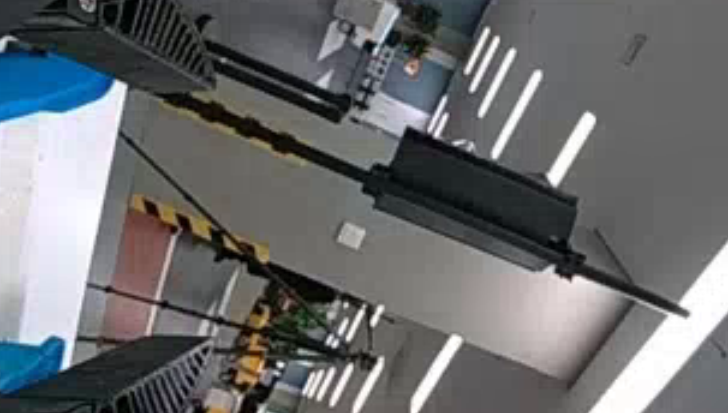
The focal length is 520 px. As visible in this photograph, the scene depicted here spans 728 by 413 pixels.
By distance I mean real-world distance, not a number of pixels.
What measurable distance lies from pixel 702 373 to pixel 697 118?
5.039ft

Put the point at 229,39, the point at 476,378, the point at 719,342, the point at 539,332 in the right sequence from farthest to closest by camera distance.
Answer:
1. the point at 476,378
2. the point at 229,39
3. the point at 539,332
4. the point at 719,342

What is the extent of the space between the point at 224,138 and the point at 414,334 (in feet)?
15.840

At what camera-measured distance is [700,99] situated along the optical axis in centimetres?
290.6

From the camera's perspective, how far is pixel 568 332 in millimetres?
2803

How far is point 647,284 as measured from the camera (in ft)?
8.743

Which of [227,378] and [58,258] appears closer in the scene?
[58,258]

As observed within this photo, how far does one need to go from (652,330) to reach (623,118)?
188.4cm

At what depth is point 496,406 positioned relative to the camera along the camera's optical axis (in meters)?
3.775

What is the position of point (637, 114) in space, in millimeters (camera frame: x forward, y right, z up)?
(3584, 1950, 660)

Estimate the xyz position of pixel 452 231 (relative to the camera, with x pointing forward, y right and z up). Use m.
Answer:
(1.968, 0.341, -0.097)

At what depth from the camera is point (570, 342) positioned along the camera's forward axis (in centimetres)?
282.8

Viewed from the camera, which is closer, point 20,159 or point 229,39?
point 20,159

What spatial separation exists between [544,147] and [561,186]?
35.68 inches

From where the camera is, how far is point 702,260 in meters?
2.329

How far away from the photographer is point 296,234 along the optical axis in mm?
2808

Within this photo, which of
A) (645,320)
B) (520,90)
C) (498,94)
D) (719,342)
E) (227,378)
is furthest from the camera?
(227,378)

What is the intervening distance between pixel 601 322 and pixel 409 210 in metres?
1.523

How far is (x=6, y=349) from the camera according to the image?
59.6 centimetres

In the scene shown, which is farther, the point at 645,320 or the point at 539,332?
the point at 539,332

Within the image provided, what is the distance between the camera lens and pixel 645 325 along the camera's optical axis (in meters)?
2.535

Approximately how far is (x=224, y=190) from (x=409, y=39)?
919.9 centimetres

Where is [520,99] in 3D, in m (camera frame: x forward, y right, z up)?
(6.500, 1.985, 1.356)
